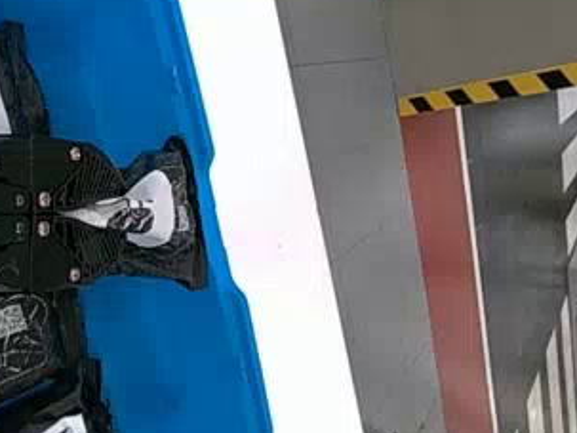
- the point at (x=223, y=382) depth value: 27.0 centimeters.
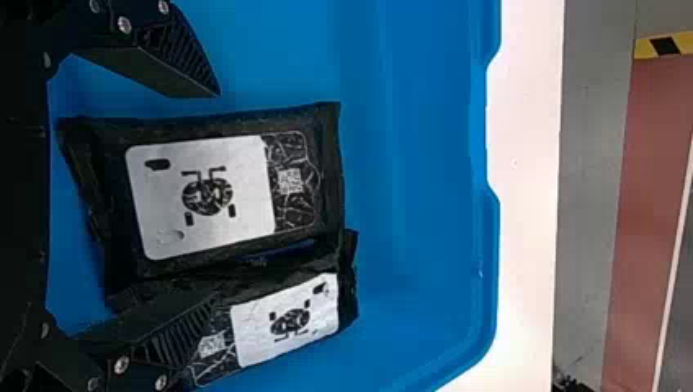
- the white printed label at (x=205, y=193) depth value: 18.1 centimeters.
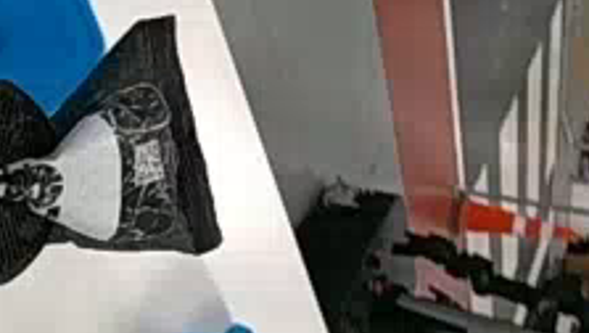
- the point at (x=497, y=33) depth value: 442.8 centimeters.
